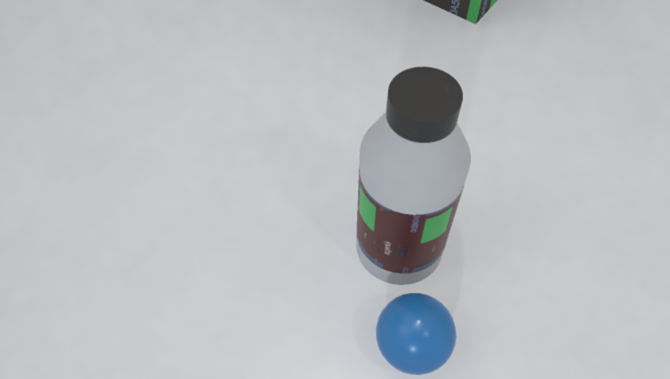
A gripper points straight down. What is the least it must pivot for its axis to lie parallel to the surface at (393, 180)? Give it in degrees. Roughly 26°.
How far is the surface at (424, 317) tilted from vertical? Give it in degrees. Roughly 82°.
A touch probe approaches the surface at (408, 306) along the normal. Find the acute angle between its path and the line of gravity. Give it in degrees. Roughly 25°.
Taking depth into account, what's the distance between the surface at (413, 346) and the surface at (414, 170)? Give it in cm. Roughly 8.5 cm.
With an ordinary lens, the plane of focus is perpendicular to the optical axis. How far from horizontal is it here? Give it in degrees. Roughly 33°.
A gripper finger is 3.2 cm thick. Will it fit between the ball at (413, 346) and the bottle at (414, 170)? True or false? False.
